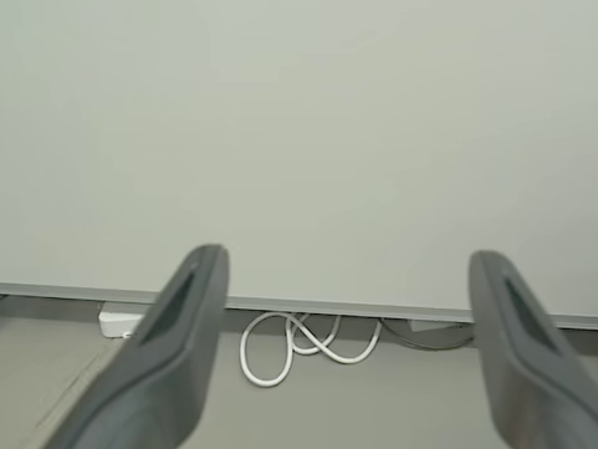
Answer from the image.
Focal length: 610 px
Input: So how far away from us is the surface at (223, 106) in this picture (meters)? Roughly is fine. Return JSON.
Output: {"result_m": 0.74}
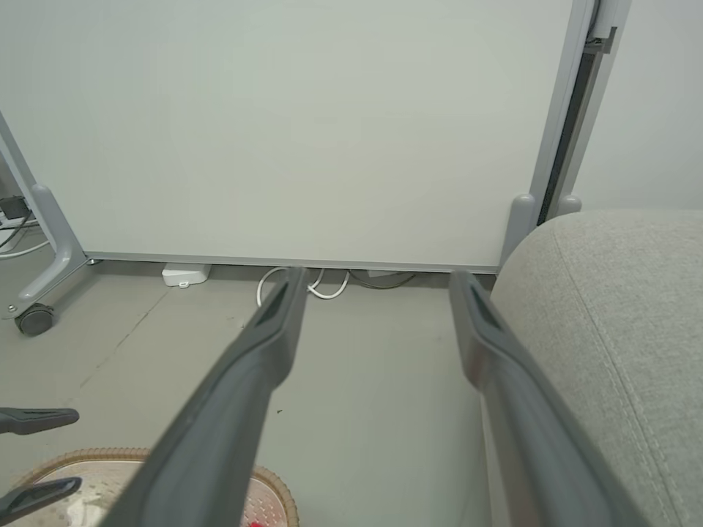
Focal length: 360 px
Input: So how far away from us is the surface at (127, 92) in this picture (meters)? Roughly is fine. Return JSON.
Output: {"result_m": 0.62}
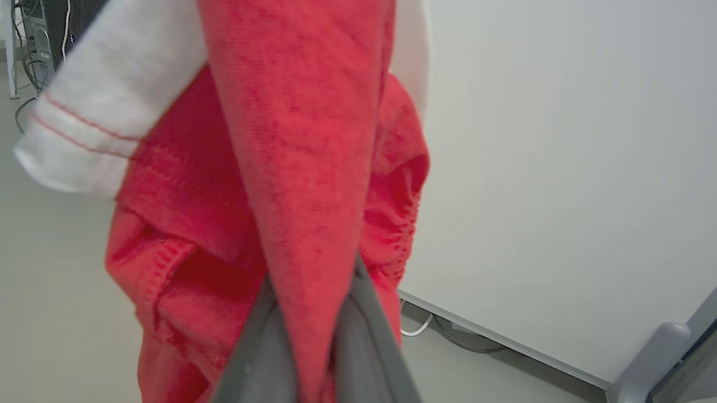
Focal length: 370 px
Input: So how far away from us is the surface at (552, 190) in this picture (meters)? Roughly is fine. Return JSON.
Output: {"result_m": 0.59}
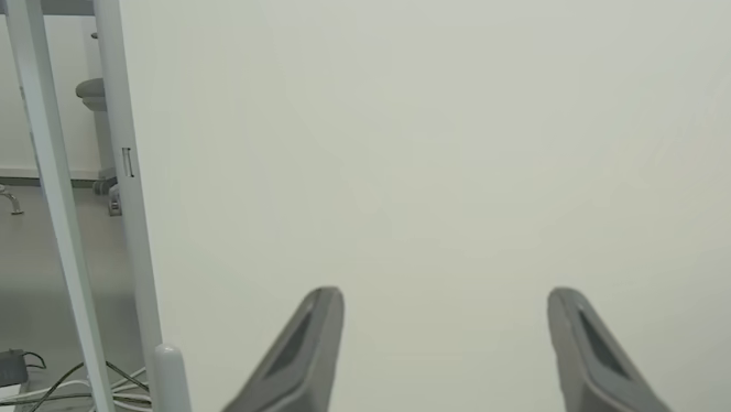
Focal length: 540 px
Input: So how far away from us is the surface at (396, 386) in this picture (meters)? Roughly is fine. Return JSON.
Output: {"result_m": 0.76}
